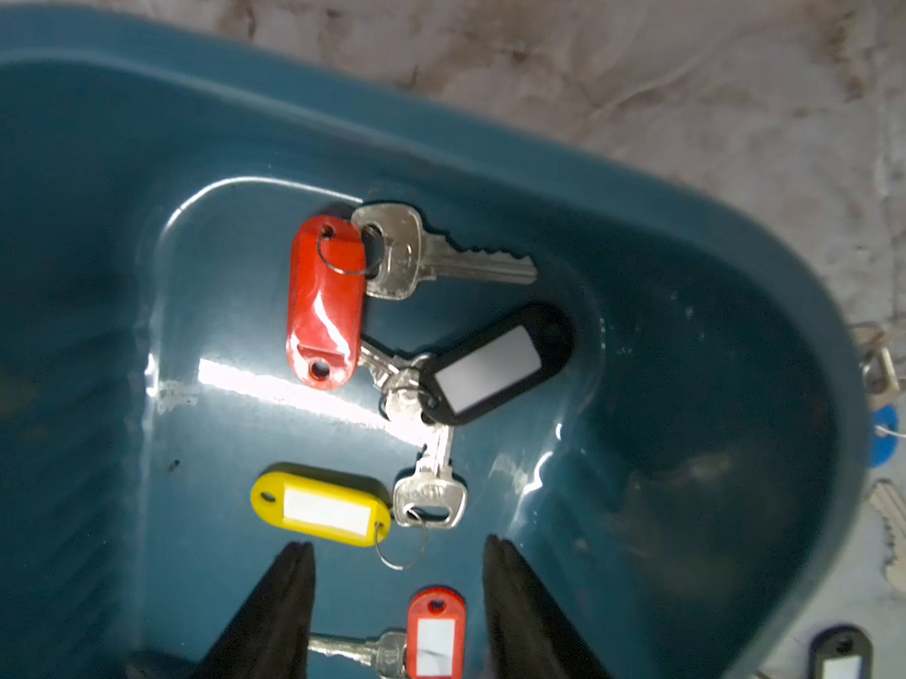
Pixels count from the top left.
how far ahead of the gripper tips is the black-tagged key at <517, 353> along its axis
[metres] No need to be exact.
approximately 0.04 metres
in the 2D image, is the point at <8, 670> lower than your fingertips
yes
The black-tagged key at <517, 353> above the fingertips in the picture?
yes
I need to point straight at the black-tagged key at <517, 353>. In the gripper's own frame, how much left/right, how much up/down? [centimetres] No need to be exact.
right 3 centimetres, up 3 centimetres
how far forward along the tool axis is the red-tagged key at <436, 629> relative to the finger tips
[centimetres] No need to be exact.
approximately 3 centimetres
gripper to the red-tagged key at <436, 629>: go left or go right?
right
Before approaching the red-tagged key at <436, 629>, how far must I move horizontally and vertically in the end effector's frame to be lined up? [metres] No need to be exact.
right 0.01 metres, down 0.08 metres
